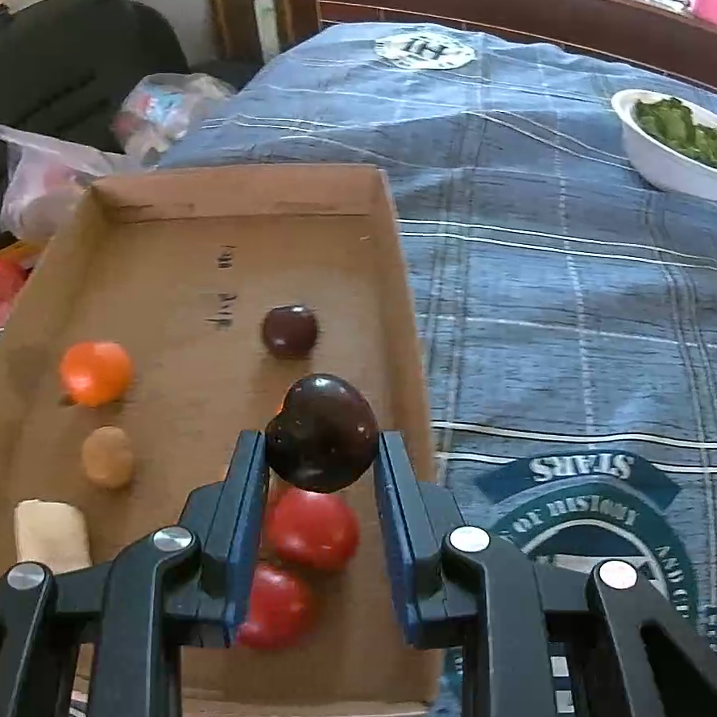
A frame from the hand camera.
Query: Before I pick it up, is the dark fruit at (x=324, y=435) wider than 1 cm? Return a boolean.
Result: true
